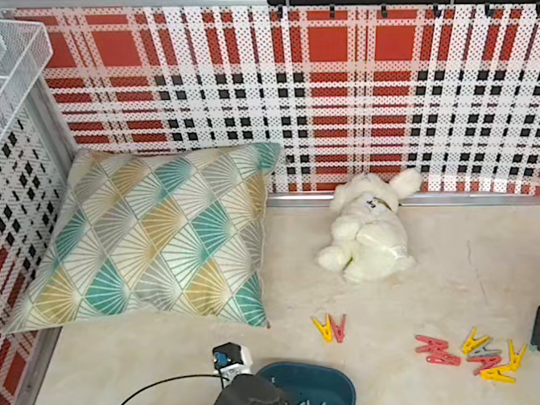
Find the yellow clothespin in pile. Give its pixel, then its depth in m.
(491, 373), 0.971 m
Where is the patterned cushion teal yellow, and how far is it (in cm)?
(165, 231), 95.8 cm
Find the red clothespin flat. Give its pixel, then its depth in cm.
(437, 349), 100.5 cm
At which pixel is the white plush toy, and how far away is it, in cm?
(368, 243), 104.6 cm
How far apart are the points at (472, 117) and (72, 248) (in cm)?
76.6
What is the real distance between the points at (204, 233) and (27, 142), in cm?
40.0
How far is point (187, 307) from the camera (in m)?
0.945
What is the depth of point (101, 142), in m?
1.179
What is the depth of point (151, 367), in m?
0.995
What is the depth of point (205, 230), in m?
0.972
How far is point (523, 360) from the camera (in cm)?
98.7
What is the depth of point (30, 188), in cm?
107.5
